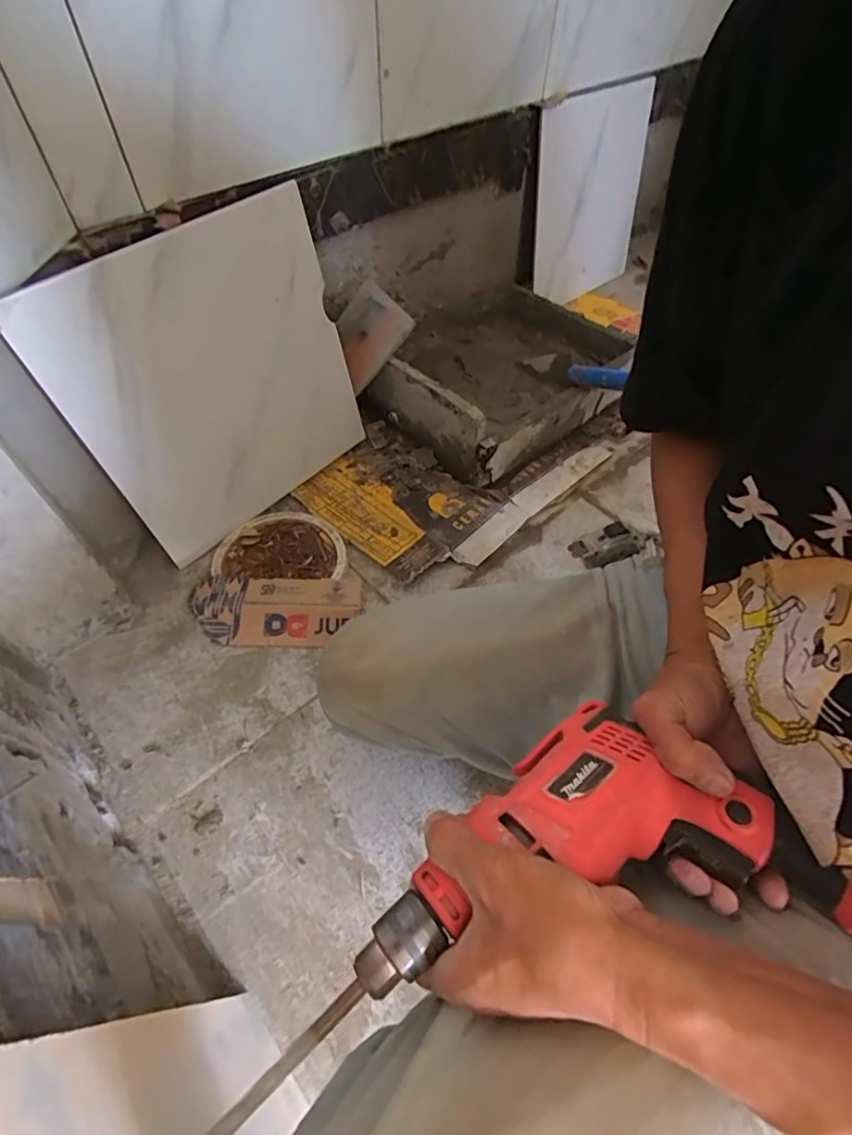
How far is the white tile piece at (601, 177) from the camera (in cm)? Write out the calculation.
Edges: (598, 89), (564, 304)
Physical size ≈ 49.9 cm
Size in pixels = √((598 - 564)² + (304 - 89)²) = 218 px
Focal length ≈ 520 px
Depth = focal length · physical size / size in pixels = 520 · 49.9 / 218 = 119.0 cm
